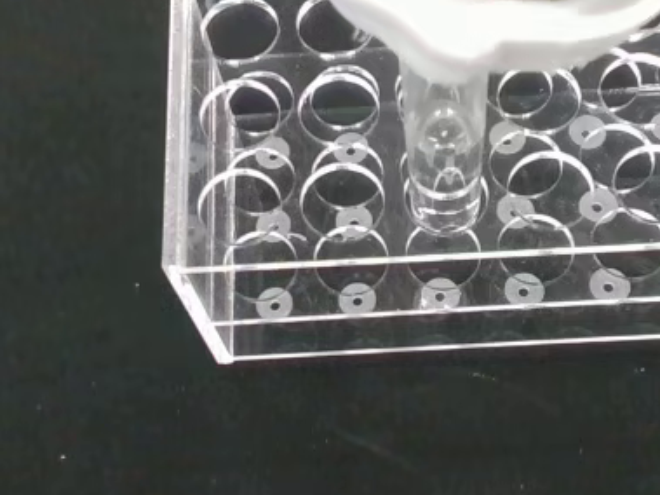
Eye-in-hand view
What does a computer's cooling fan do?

It moves air through the computer to carry heat away from its parts.

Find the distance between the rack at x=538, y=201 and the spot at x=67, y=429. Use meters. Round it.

0.15 meters

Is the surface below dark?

Yes, the surface is dark, almost black.

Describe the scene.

A clear plastic rack with rows of round holes stands on a dark surface. A transparent tube sits in one of the holes, and a white object covers its upper part at the top of the view.

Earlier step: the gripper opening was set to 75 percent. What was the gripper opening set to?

75 percent

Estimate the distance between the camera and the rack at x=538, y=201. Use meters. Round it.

0.30 meters

